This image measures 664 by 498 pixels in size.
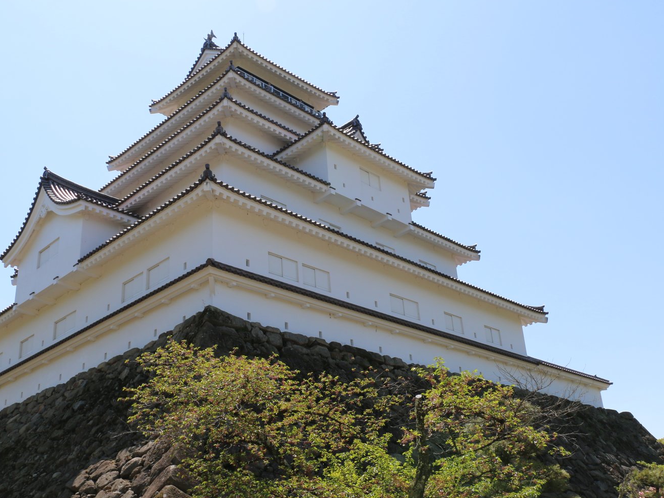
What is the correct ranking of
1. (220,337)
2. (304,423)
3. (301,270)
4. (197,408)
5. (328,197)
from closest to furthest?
(197,408), (304,423), (220,337), (301,270), (328,197)

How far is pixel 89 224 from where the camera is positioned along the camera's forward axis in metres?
20.1

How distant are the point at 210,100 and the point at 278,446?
61.6 ft

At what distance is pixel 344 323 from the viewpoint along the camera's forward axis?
1711cm

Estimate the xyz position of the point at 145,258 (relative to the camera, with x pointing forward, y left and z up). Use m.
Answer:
(17.98, 5.22, -0.27)

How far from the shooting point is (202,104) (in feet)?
84.7

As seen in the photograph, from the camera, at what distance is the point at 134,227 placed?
1729 cm

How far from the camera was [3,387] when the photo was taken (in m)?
21.1

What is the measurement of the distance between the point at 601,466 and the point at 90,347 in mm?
15179

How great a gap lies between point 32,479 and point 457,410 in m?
9.81

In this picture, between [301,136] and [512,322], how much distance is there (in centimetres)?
1119

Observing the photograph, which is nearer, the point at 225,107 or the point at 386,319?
the point at 386,319

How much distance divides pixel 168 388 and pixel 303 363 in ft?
16.7

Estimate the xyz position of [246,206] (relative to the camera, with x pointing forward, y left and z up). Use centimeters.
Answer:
(1636, 220, 110)

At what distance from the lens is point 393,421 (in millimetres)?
14549

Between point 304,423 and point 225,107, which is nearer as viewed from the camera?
point 304,423

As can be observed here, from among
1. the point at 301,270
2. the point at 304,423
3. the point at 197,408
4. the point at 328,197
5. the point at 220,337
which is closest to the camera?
the point at 197,408

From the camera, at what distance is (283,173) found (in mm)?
20670

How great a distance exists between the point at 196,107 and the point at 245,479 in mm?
19538

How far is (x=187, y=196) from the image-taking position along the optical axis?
1609 cm

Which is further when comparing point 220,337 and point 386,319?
point 386,319

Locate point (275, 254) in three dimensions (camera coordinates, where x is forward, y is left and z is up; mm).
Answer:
(17210, 1517, -136)

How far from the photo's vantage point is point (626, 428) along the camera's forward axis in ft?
78.6
